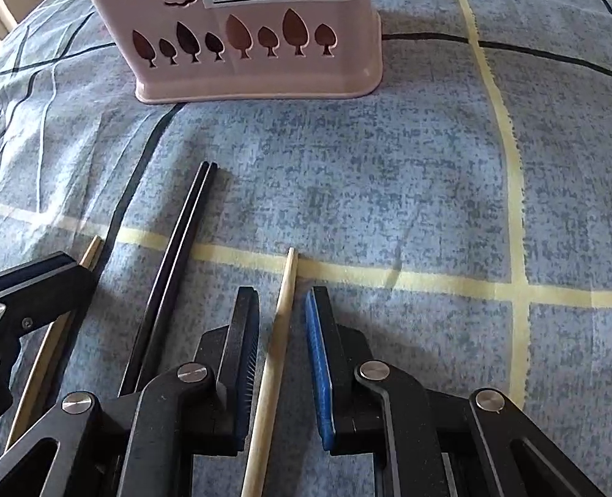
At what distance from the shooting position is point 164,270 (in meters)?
0.142

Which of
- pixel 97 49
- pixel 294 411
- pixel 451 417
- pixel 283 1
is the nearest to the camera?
pixel 451 417

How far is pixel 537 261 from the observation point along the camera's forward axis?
0.124 metres

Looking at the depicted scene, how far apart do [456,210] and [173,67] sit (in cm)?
16.0

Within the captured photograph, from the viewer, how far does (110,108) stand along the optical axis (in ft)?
0.641

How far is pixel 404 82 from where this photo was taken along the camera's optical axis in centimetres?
17.5

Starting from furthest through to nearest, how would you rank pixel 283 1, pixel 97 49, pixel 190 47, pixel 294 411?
pixel 97 49
pixel 190 47
pixel 283 1
pixel 294 411

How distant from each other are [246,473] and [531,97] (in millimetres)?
209

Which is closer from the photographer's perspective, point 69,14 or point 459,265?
point 459,265

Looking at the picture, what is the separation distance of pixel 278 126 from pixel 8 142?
20.4cm

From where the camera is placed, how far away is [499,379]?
0.108 metres

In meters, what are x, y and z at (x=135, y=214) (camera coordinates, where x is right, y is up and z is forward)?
(-0.077, 0.014, 0.157)

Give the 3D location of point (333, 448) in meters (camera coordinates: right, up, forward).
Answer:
(0.006, -0.042, 0.072)

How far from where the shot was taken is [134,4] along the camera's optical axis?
141 mm

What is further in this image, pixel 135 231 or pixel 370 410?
pixel 135 231

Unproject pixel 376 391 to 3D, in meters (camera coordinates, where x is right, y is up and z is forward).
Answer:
(0.015, -0.031, 0.077)

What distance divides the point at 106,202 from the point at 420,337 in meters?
0.151

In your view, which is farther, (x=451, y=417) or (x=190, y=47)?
(x=190, y=47)

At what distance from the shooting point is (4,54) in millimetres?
290

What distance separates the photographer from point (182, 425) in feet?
0.216

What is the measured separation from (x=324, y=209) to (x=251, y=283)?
0.041 m

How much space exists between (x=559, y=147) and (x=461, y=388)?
11.8 centimetres

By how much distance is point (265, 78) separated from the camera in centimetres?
17.8
